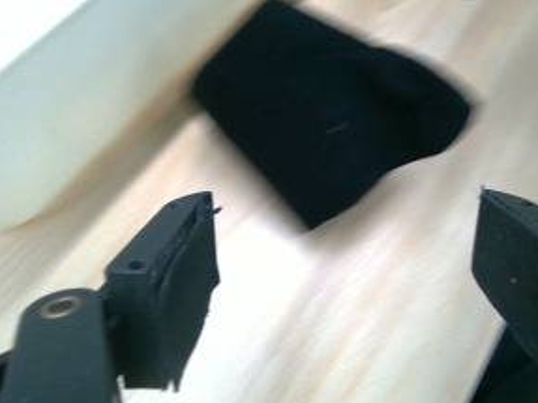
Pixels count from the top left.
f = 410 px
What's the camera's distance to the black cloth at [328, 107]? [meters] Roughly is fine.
Approx. 0.17m
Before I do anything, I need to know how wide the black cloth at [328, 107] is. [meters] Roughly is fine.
Approx. 0.09m
